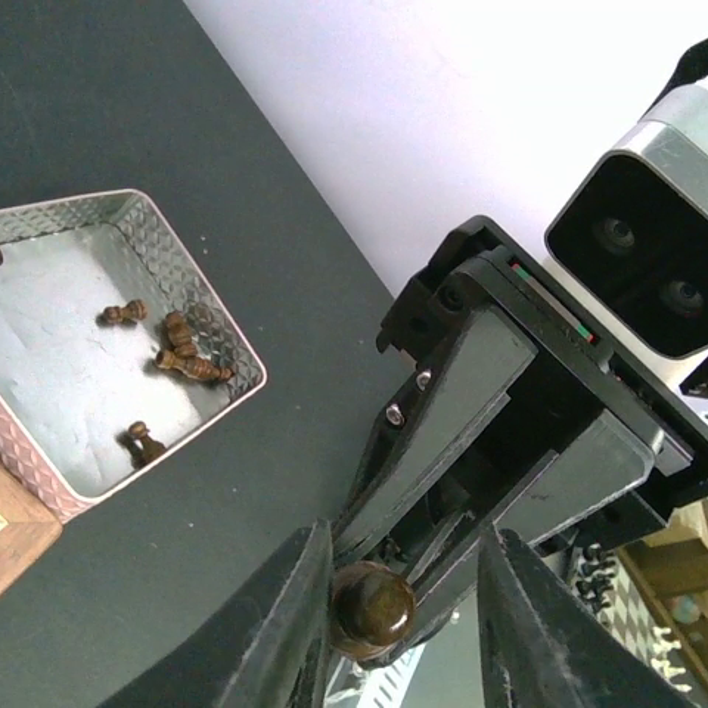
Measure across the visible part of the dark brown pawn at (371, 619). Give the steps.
Physical span ≈ 1.6 cm
Edges: (368, 658), (377, 564)
Span in pixels = √((377 - 368)² + (658 - 564)²) = 94 px
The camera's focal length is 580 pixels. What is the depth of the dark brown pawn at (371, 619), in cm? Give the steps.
Depth = focal length · physical span / span in pixels = 580 · 1.6 / 94 = 9.9 cm
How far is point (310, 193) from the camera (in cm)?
68.4
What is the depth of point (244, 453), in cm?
45.5
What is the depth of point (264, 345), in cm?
52.2
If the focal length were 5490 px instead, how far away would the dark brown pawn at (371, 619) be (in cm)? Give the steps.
Depth = focal length · physical span / span in pixels = 5490 · 1.6 / 94 = 93.4 cm
